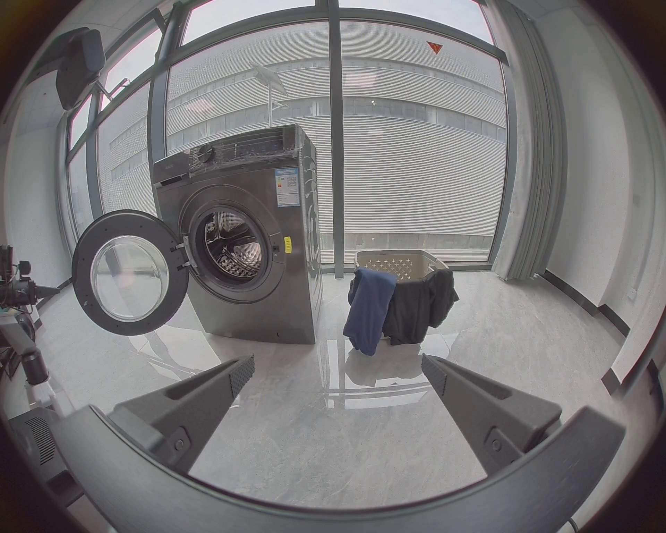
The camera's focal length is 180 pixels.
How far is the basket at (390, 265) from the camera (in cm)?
82.6
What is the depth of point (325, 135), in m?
1.01
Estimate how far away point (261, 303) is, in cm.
66.7
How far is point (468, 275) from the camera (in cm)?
130.9
